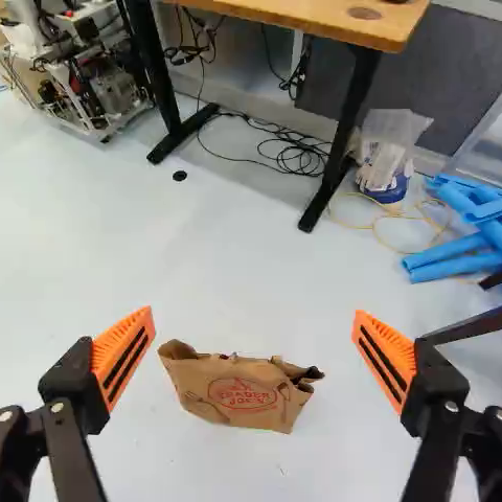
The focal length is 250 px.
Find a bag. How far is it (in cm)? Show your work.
Pixel: (242, 395)
Endpoints: (169, 377), (309, 400)
Apparent size = √((309 - 169)² + (400 - 377)²) = 142 px
Real size ≈ 31.7 cm
Depth = focal length · real size / apparent size = 250 · 31.7 / 142 = 55.8 cm
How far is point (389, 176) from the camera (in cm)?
106.7
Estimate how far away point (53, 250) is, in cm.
106.6
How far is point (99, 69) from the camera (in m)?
1.181
